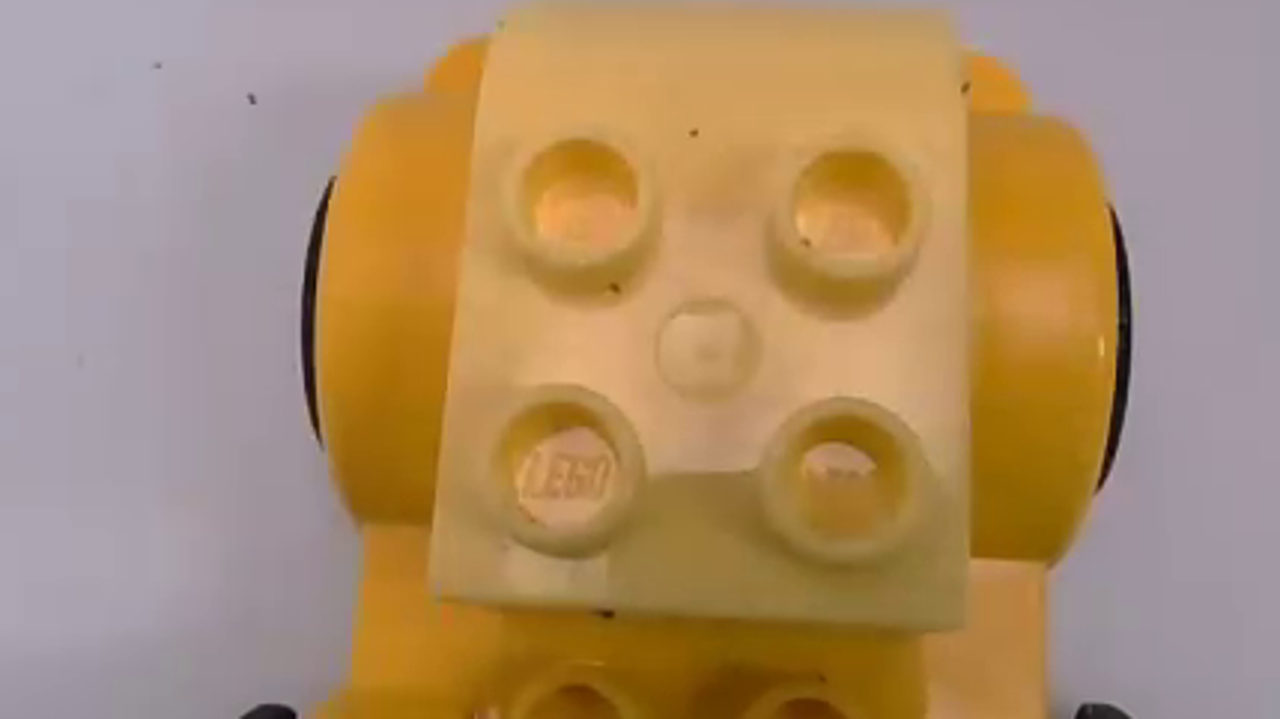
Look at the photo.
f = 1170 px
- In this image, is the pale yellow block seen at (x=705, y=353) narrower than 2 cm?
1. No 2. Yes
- 1. No
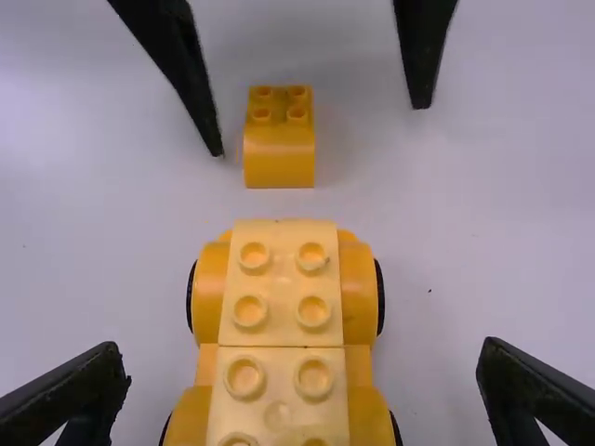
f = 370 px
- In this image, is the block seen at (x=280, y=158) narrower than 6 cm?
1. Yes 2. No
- 1. Yes
